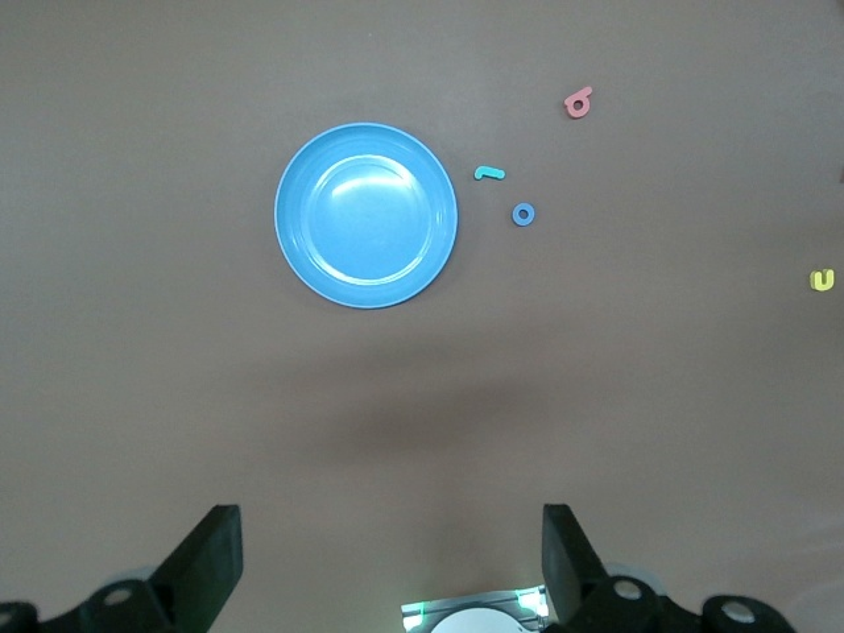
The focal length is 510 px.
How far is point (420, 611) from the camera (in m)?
0.669
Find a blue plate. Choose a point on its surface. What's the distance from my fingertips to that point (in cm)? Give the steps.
Where the fingertips would meet: at (394, 515), depth ≈ 16.4 cm
Blue plate: at (364, 201), depth ≈ 56.7 cm
Ahead = object depth - fingertip depth = 56.7 - 16.4 = 40.3 cm
Right of the fingertips ≈ -5.8 cm
Down from the fingertips ≈ -19.7 cm
Total distance = √(ahead² + right² + down²) = √(40.3² + (-5.8)² + (-19.7)²) = 45.2 cm
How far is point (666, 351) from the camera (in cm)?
61.5
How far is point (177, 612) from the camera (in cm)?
11.4
